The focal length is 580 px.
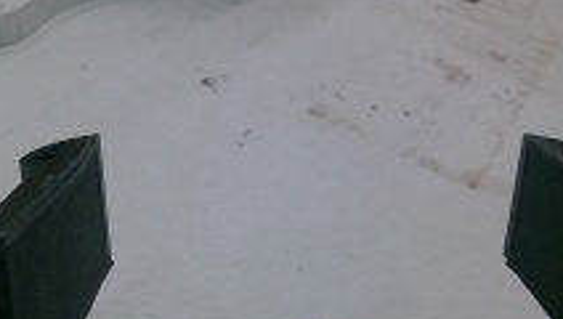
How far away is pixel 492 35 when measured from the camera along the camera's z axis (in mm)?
311

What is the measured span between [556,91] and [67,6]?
24.7 cm

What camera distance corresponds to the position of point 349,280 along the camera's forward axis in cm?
18.4

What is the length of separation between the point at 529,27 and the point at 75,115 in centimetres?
24.3

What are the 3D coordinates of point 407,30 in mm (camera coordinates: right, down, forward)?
(66, -68, 308)

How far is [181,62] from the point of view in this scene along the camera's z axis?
0.884 ft

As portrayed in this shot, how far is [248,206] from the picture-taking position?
0.204 metres

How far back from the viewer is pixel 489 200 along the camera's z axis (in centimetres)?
21.7

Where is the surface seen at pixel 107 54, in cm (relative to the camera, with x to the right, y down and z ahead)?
(-8.2, -5.0, 27.0)

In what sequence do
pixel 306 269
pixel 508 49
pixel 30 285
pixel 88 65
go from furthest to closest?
pixel 508 49 > pixel 88 65 > pixel 306 269 > pixel 30 285

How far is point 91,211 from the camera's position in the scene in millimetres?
92

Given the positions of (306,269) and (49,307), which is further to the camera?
(306,269)

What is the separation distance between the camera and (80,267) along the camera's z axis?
0.289ft

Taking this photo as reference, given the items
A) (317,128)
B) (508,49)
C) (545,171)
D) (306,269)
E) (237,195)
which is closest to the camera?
(545,171)

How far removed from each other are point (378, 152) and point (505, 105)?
7.3 cm

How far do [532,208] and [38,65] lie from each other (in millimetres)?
226

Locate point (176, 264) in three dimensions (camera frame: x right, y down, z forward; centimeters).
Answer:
(-3.4, 3.4, 18.3)

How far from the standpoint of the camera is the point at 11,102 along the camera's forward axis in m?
0.238

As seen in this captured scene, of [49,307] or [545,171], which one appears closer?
[49,307]

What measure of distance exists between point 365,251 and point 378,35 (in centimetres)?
14.5

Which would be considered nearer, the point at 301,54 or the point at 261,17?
the point at 301,54

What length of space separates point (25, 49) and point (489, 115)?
216mm

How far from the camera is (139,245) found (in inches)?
7.38
